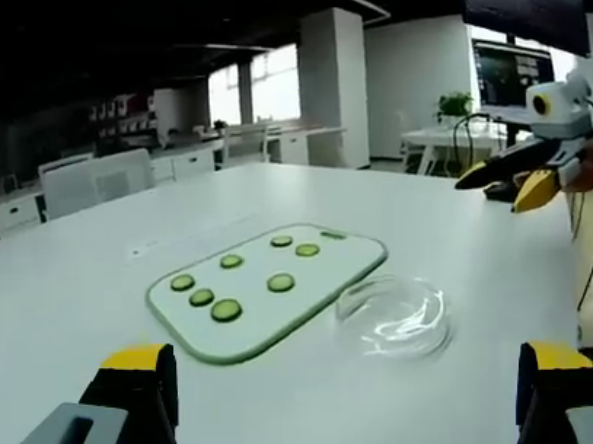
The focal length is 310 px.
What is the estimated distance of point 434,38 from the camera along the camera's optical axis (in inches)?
153.18

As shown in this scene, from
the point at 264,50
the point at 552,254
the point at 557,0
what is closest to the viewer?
the point at 552,254

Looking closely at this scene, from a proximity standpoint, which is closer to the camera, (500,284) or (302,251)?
(500,284)

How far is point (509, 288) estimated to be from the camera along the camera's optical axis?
27.3 centimetres

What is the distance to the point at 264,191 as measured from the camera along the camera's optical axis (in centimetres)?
82.4

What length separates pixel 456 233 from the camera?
1.411 ft

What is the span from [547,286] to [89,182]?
1.279 metres

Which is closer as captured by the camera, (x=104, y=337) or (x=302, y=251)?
(x=104, y=337)

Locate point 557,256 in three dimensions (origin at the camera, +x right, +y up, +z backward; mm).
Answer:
(344, -56, -302)

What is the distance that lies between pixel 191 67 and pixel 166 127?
1.344 m

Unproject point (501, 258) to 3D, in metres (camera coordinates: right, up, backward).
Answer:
(0.263, -0.053, -0.335)

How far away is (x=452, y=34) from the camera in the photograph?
144.49 inches

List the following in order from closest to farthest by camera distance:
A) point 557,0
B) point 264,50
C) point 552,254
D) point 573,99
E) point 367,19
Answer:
point 573,99 → point 552,254 → point 557,0 → point 367,19 → point 264,50

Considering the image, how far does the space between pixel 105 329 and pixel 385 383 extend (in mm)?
296

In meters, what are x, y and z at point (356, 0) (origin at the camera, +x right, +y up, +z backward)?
(0.735, 3.145, -3.507)

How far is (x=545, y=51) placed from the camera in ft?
2.207

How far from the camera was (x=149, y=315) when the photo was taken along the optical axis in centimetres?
31.5

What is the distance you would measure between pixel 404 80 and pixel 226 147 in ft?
11.067

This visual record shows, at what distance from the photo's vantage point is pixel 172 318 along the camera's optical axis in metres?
0.303

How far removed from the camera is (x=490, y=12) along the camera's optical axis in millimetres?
564

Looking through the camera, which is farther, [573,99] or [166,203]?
[166,203]

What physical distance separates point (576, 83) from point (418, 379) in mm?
342

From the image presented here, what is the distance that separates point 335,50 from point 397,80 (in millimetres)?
1244
